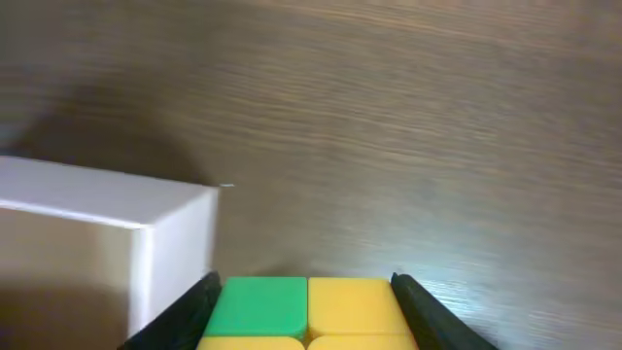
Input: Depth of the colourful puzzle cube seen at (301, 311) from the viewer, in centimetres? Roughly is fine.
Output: 7
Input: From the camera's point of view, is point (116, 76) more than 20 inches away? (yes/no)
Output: No
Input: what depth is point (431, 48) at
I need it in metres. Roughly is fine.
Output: 0.23
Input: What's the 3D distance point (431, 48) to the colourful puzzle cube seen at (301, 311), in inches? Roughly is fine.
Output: 9
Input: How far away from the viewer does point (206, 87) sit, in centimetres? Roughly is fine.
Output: 24
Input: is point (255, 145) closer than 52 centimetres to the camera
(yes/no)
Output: Yes
